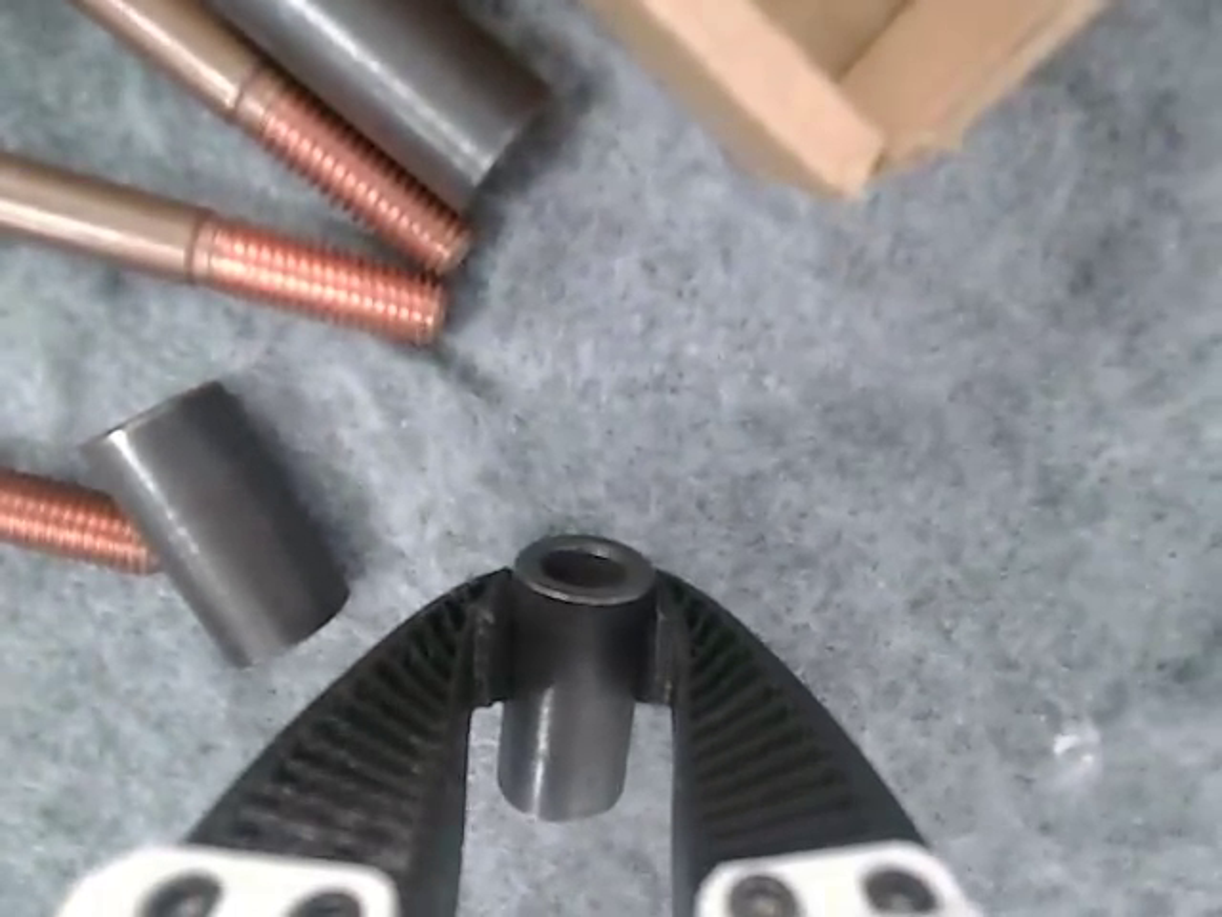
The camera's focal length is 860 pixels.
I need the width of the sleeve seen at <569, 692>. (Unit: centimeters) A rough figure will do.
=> 2 cm
